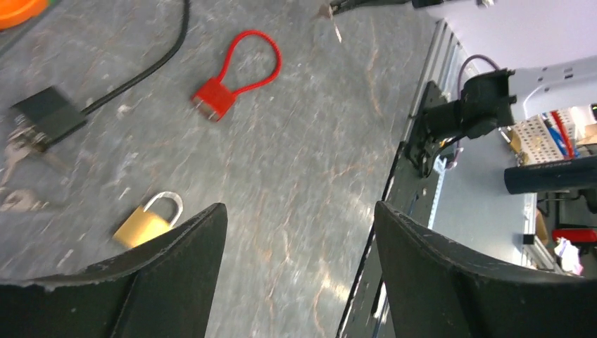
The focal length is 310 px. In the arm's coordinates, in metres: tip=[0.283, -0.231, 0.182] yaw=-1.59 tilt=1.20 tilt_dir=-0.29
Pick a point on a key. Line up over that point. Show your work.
Key: pixel (17, 151)
Where the gripper would land: (196, 224)
Gap right in the picture ≈ -0.134 m
Gap up in the picture ≈ 0.048 m
Picture right, in the arm's axes = (cos(yaw), sin(yaw)) = (cos(-1.59), sin(-1.59)) = (-0.019, -1.000)
Picture up, in the arm's axes = (-sin(yaw), cos(yaw)) = (1.000, -0.019)
Move = gap right · picture right + gap up · picture up = -0.134 · (-0.019, -1.000) + 0.048 · (1.000, -0.019) = (0.051, 0.133) m
Goal = tip + move = (0.283, -0.231) + (0.051, 0.133) = (0.334, -0.098) m
Length of the move = √(0.051² + 0.133²) = 0.142 m
Lined up to begin with (within 0.02 m)? 0.142 ≥ 0.02, so no
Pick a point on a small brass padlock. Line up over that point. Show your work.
Small brass padlock: pixel (146, 225)
Where the gripper would land: (196, 224)
Gap right in the picture ≈ -0.046 m
Gap up in the picture ≈ -0.003 m
Picture right, in the arm's axes = (cos(yaw), sin(yaw)) = (cos(-1.59), sin(-1.59)) = (-0.019, -1.000)
Picture up, in the arm's axes = (-sin(yaw), cos(yaw)) = (1.000, -0.019)
Move = gap right · picture right + gap up · picture up = -0.046 · (-0.019, -1.000) + (-0.003) · (1.000, -0.019) = (-0.002, 0.046) m
Goal = tip + move = (0.283, -0.231) + (-0.002, 0.046) = (0.281, -0.185) m
Length of the move = √((-0.002)² + 0.046²) = 0.046 m
Lined up to begin with (within 0.02 m)? 0.046 ≥ 0.02, so no
